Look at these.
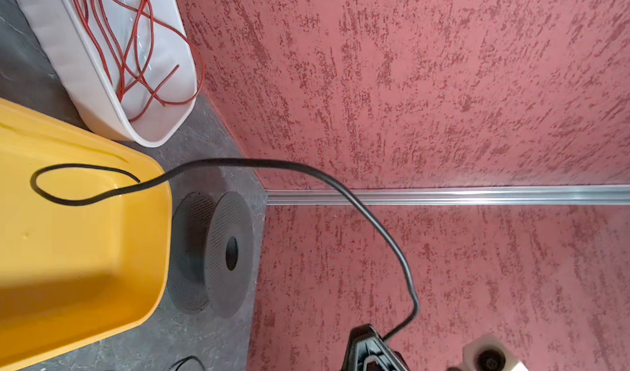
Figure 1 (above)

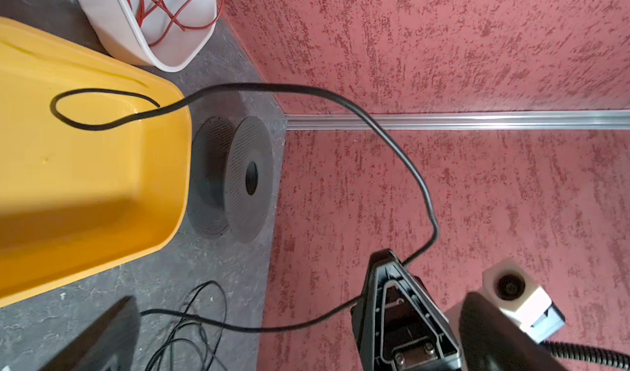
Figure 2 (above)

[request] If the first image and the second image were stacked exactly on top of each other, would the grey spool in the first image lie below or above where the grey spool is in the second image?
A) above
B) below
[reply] B
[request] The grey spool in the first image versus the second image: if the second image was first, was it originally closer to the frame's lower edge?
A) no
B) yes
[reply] A
